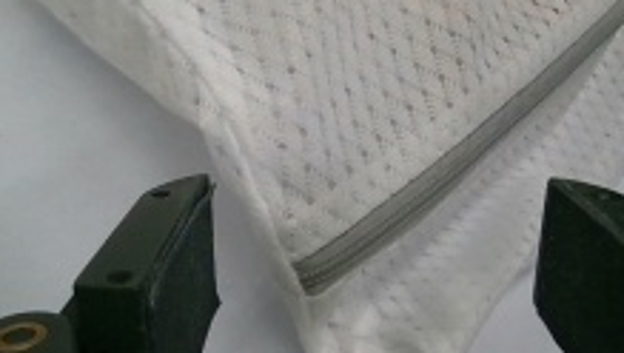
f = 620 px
Question: The point at [323, 277] is how far from the camera in mm?
Answer: 149 mm

Question: The point at [135, 220] is how far from the camera in mm?
Answer: 88 mm

Question: The point at [98, 41] is how far from the camera in mm?
Answer: 166 mm

Question: The point at [52, 12] is how far from the camera in mm?
Answer: 172 mm

Question: The point at [309, 297] is how far from the camera in mm?
Answer: 148 mm

Question: The point at [243, 348] is how far from the camera in mm?
Answer: 157 mm

